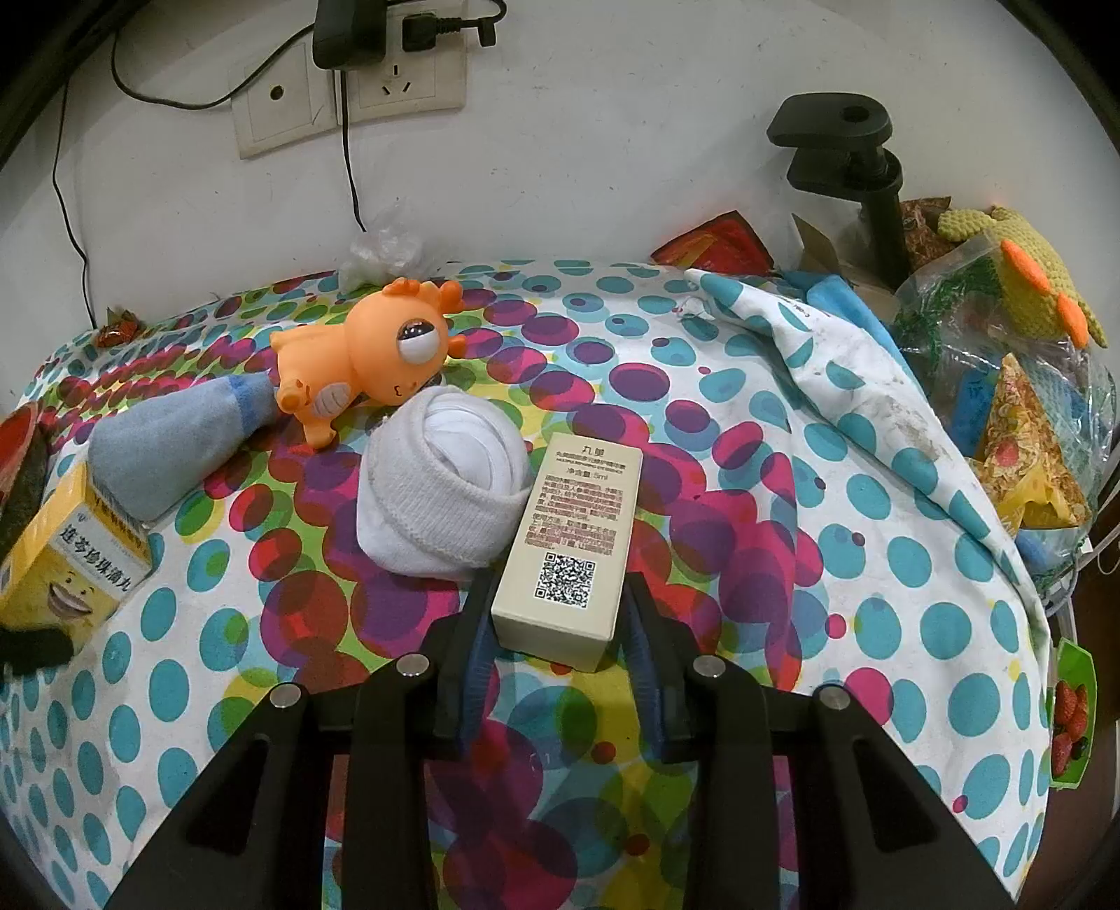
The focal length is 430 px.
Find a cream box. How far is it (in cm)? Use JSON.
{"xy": [572, 542], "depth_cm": 10.8}
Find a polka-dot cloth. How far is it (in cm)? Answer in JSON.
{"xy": [806, 545], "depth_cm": 13.9}
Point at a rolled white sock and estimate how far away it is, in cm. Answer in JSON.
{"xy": [436, 484], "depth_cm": 10.3}
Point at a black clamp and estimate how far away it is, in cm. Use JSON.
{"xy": [852, 172], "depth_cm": 16.9}
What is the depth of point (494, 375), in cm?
19.3
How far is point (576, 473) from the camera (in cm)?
12.0
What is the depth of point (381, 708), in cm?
6.3
